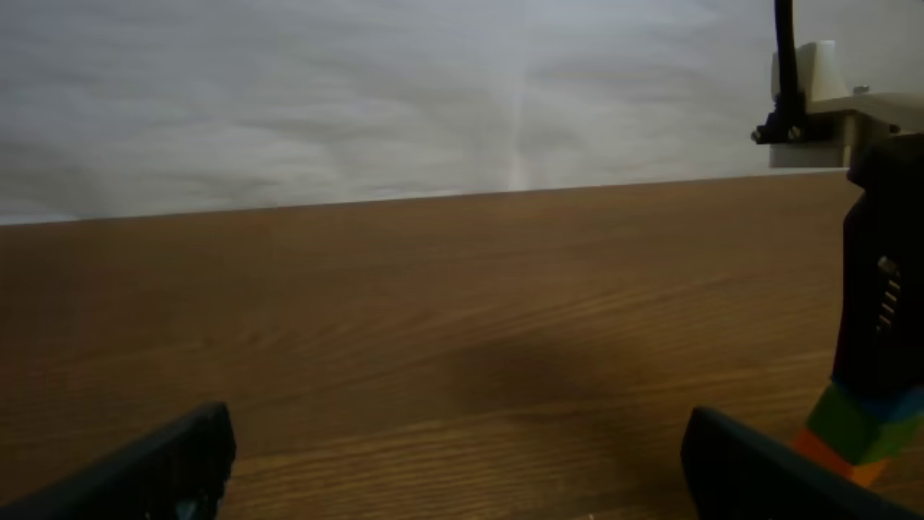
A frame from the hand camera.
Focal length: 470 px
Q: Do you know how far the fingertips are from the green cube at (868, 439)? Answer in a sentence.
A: From the fingertips, the distance to the green cube at (868, 439) comes to 8.8 inches.
